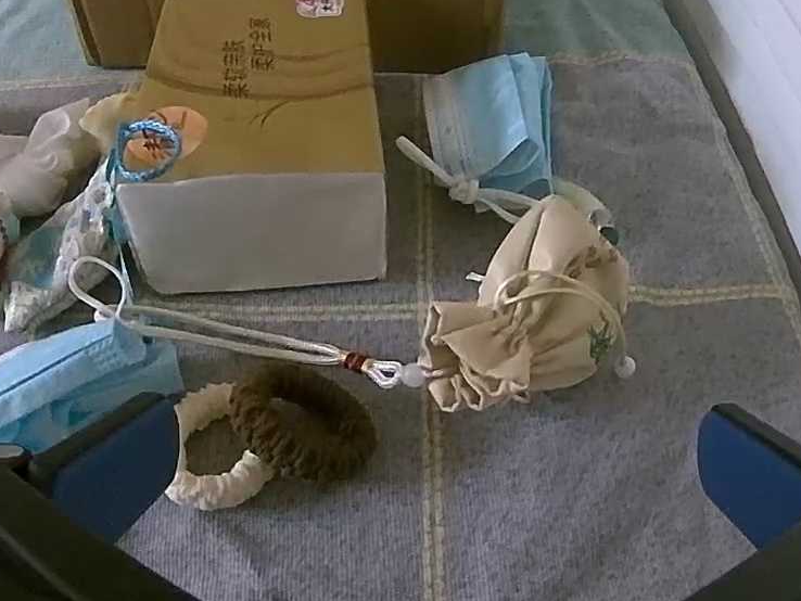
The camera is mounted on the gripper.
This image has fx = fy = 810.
[request] With respect to the cardboard box seen at (272,196), what is the relative position of the brown scrunchie seen at (308,426) along the camera's left/right, up/down and forward/back axes? (Unit: cm)
[reply] right: 1.6, down: 7.3, back: 2.8
[request] I'm trying to figure out the layout here. Is the cream scrunchie seen at (206,490) on the left or the right of the blue face mask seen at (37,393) in the photo?
[reply] right
[request] To head to the blue face mask, should the cardboard box seen at (272,196) move down or up in the image?
[reply] down
[request] Does the brown scrunchie seen at (308,426) measure less than 9.4 cm in width?
[reply] yes
[request] The cardboard box seen at (272,196) doesn't move. Which direction in the frame, up or down, does the cream scrunchie seen at (206,490) have to travel to reach it?
[reply] up
